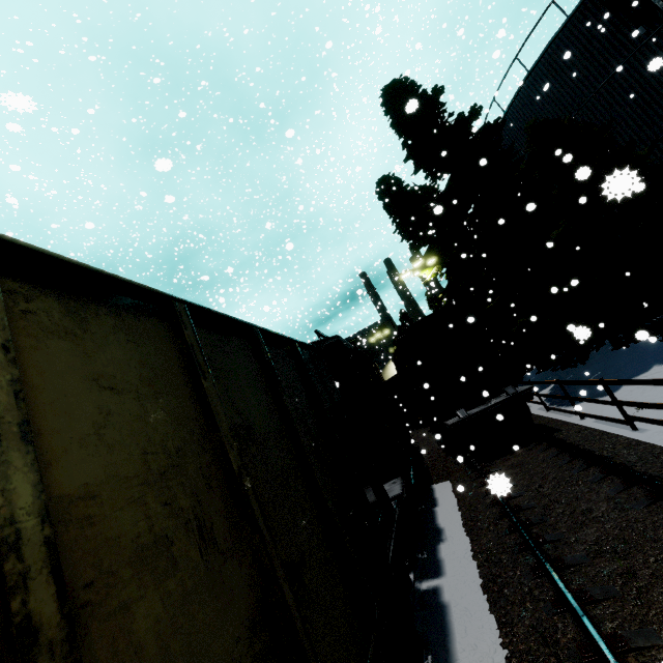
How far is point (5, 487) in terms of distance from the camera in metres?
0.97

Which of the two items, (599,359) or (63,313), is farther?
(599,359)

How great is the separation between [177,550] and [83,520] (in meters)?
0.46

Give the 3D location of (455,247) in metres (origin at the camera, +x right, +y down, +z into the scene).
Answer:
(7.56, -5.16, 20.25)

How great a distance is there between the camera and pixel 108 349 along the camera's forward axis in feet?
5.46

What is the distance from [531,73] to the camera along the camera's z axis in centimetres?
1514

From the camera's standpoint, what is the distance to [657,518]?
15.2ft

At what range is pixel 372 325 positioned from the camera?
5953 cm

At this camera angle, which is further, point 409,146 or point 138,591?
point 409,146

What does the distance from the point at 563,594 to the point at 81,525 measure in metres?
5.29

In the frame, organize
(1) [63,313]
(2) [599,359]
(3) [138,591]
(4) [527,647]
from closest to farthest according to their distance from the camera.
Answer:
(3) [138,591], (1) [63,313], (4) [527,647], (2) [599,359]

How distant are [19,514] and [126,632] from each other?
0.57 meters

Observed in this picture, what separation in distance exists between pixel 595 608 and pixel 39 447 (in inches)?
216

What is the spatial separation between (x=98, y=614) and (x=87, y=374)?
0.90 meters

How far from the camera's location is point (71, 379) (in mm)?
1411

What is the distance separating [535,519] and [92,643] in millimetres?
7029

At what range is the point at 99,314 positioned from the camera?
1.73 metres

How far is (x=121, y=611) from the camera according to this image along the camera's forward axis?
116 cm

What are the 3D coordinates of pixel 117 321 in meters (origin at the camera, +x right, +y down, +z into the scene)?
(-1.17, -0.05, 1.82)

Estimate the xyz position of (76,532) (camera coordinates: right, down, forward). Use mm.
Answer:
(-885, 698, 1148)

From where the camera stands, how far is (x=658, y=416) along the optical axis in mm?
7918

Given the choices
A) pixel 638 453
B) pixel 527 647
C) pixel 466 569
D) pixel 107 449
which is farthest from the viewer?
pixel 638 453

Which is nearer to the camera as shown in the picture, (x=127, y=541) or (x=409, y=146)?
(x=127, y=541)
